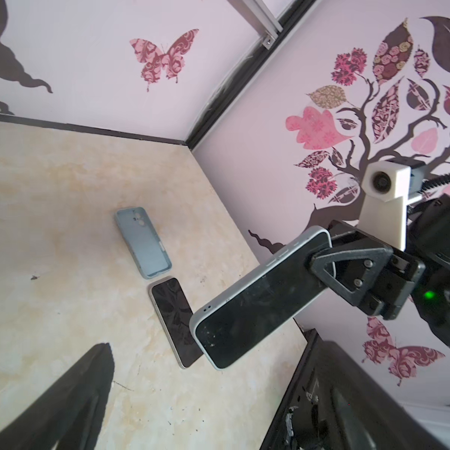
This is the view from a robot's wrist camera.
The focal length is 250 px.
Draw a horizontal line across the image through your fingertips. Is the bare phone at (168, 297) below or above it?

Above.

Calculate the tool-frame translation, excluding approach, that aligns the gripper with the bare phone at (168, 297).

Left: 85 mm; down: 266 mm.

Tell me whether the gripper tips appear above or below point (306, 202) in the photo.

Below.

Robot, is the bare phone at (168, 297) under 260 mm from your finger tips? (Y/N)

N.

